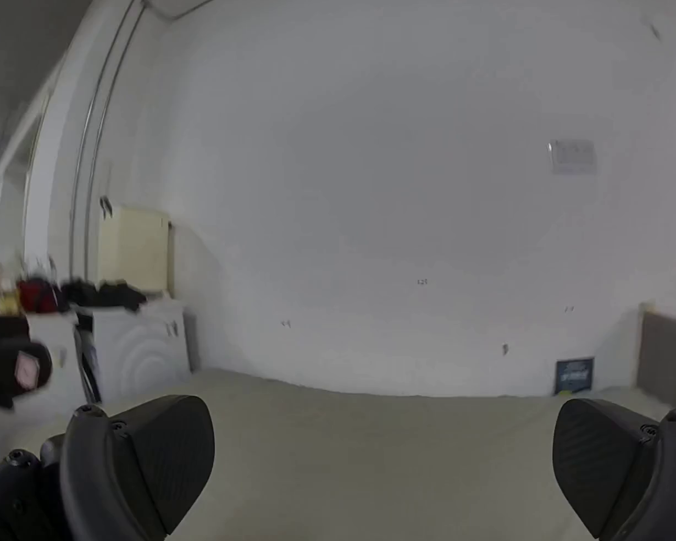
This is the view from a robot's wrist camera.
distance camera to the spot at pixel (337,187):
4.5 ft
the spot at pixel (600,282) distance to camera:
3.1 ft
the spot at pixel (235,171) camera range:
5.3 ft
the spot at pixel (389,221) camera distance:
4.2 ft
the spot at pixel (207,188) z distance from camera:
5.6 ft
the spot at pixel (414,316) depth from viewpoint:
4.1 ft
